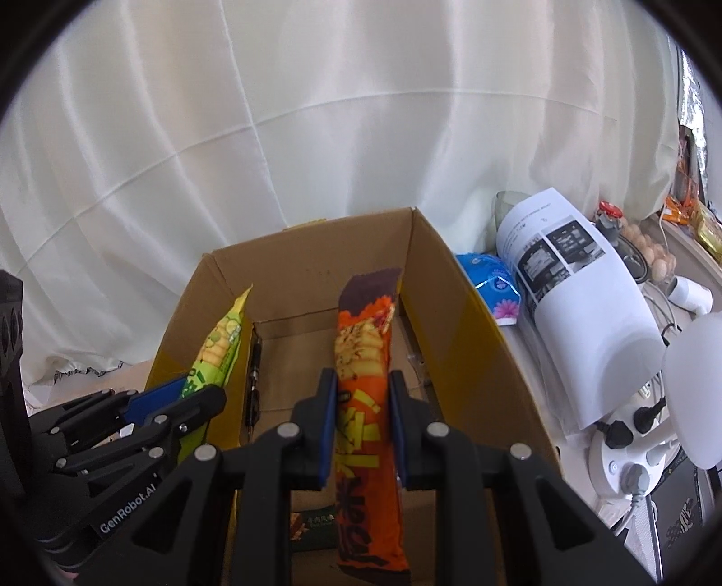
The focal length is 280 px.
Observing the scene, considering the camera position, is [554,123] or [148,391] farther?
[554,123]

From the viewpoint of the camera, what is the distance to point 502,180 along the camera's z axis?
0.355 metres

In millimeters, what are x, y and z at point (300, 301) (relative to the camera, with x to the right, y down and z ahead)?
(-78, -7, 342)

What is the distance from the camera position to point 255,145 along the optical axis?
0.228 metres

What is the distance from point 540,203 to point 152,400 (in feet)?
1.511

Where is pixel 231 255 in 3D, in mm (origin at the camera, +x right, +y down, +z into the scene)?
(-147, -58, 284)

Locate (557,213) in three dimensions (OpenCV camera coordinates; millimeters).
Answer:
(261, -125, 287)

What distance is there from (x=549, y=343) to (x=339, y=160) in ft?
1.068

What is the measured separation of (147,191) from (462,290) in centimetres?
35.3

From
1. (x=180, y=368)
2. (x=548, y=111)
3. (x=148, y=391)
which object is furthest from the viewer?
(x=548, y=111)

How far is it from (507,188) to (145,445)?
1.663 ft

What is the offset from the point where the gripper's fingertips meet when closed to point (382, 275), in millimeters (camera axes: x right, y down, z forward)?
(9, -52, 10)

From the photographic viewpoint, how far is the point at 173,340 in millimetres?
197

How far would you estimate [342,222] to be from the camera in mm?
278

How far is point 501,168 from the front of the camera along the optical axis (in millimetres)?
334

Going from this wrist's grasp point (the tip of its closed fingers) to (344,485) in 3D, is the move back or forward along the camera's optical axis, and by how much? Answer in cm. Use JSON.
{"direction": "back", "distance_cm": 3.9}

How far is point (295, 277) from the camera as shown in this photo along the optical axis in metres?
0.316

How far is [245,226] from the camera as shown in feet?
1.028

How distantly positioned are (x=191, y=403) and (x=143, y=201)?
27.0cm

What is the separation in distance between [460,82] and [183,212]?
365 mm

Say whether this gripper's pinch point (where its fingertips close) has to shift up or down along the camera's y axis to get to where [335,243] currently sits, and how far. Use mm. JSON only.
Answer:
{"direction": "up", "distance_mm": 105}

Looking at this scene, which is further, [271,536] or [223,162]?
[223,162]

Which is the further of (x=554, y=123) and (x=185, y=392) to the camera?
(x=554, y=123)

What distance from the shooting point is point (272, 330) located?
372mm

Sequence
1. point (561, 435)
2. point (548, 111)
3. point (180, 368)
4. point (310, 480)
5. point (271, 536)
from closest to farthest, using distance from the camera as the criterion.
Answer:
point (271, 536) < point (310, 480) < point (180, 368) < point (561, 435) < point (548, 111)

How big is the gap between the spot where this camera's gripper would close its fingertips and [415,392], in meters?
0.189

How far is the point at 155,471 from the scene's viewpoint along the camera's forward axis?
71 millimetres
